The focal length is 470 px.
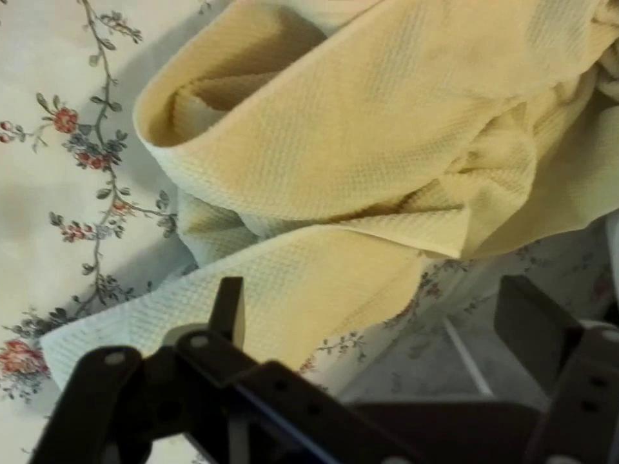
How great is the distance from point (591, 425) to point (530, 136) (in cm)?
40.1

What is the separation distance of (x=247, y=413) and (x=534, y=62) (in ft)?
1.422

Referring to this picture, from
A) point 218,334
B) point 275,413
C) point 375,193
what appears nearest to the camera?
point 275,413

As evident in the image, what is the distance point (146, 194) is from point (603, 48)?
0.423 metres

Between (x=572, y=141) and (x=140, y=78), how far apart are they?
1.341 ft

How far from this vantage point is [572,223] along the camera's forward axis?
1.512ft

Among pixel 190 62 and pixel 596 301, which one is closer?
pixel 190 62

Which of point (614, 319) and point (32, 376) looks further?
point (614, 319)

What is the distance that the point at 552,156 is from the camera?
0.476 m

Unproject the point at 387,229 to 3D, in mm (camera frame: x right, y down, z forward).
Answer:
(51, -2, 314)

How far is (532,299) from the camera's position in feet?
0.464

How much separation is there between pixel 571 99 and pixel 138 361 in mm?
483

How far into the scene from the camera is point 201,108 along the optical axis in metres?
0.260

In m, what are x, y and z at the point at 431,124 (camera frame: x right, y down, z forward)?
(0.083, -0.074, 0.330)

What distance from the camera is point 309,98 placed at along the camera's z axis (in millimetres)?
272

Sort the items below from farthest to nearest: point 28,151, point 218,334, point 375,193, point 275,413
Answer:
1. point 375,193
2. point 28,151
3. point 218,334
4. point 275,413

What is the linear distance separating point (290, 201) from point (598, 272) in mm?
484

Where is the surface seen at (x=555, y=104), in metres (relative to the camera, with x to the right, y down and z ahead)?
(0.228, -0.119, 0.454)

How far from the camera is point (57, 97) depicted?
266mm

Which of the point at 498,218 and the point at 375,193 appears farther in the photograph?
the point at 498,218

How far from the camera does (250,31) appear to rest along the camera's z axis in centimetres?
28.7

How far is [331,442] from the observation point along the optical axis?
0.075 meters

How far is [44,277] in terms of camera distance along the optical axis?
0.302m
